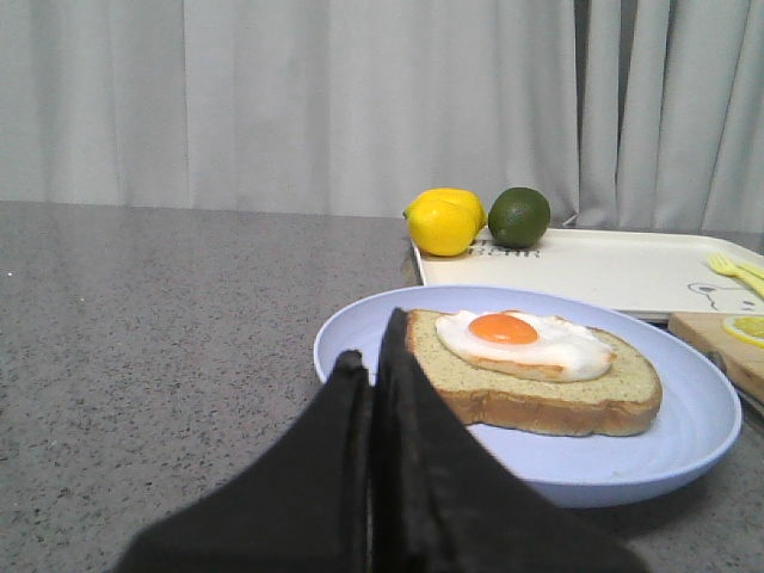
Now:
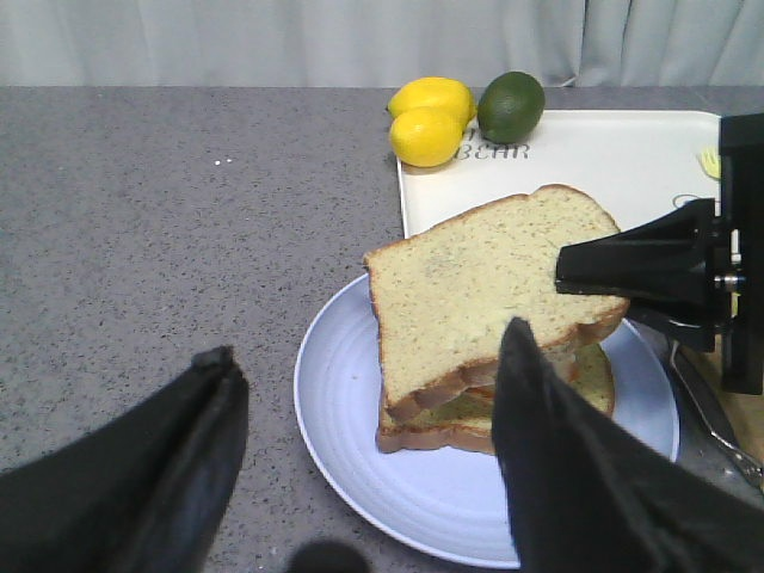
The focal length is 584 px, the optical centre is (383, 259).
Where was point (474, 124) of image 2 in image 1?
[485, 234]
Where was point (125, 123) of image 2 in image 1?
[159, 225]
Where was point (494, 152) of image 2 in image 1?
[506, 252]
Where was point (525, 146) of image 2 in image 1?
[536, 251]
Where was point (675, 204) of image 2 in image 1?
[690, 288]
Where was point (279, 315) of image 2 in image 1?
[296, 336]
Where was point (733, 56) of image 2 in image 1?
[719, 203]
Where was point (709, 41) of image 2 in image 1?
[694, 188]
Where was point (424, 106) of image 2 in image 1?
[440, 200]
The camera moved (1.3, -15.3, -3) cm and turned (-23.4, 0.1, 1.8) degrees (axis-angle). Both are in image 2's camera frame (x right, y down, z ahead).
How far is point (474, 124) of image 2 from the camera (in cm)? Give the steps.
Same point in image 1: (485, 234)
Lens distortion: small
With the camera's turn undone = (485, 234) rotated by (23.4, -0.1, -1.8) degrees = (490, -28)
Disparity in y = -28 - 124 = -152 px
Pixels from centre = -28 - 259 = -287 px
Depth = (focal length * move down - pixels from centre * move ahead) / disparity = (584 * (-15.3) - (-287) * (-3)) / (-152) = (-8935.2 - 861) / (-152) = -9796.2 / (-152) = 64.4 cm
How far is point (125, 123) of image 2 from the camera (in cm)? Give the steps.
Same point in image 1: (159, 225)
Lens distortion: small
With the camera's turn undone = (159, 225) rotated by (23.4, -0.1, -1.8) degrees = (127, -27)
Disparity in y = -27 - 123 = -150 px
Pixels from centre = -27 - 259 = -286 px
Depth = (focal length * move down - pixels from centre * move ahead) / disparity = (584 * (-15.3) - (-286) * (-3)) / (-150) = (-8935.2 - 858) / (-150) = -9793.2 / (-150) = 65.3 cm
